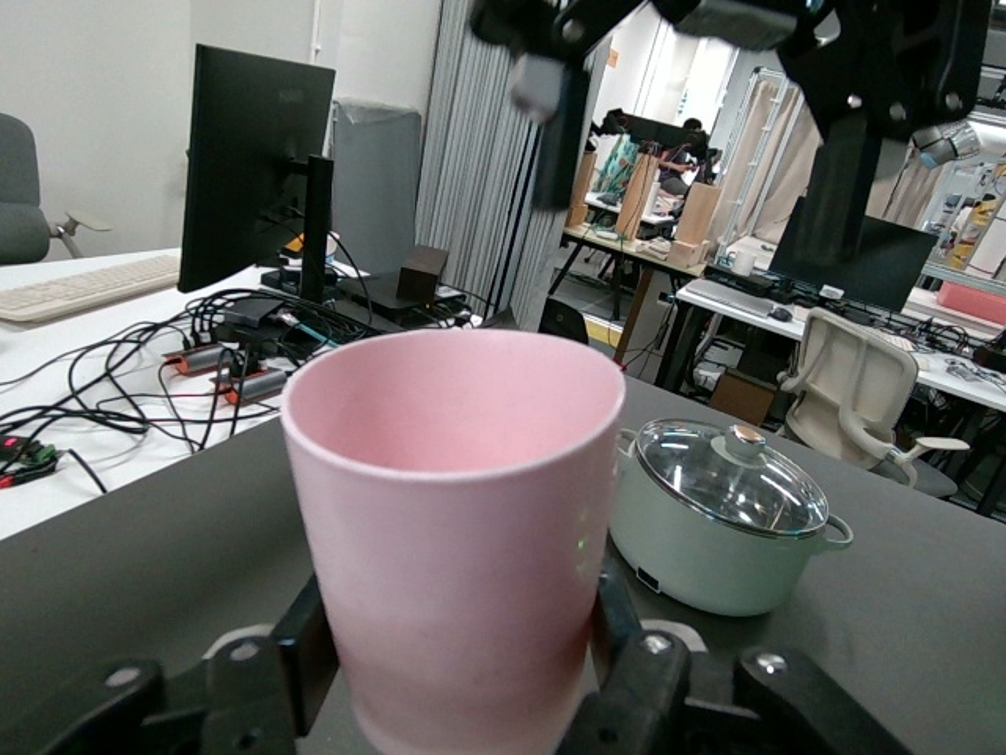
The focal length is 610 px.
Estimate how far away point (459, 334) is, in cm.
14.6
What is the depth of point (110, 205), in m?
2.195
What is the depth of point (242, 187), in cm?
89.9
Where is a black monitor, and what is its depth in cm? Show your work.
Position in the image: (253, 165)
Opposite edges: (248, 267), (265, 56)
Apparent size = sqrt((265 - 248)^2 + (267 - 56)^2) = 212 px
Physical size ≈ 31.1 cm
Depth = focal length * physical size / apparent size = 610 * 31.1 / 212 = 89.5 cm
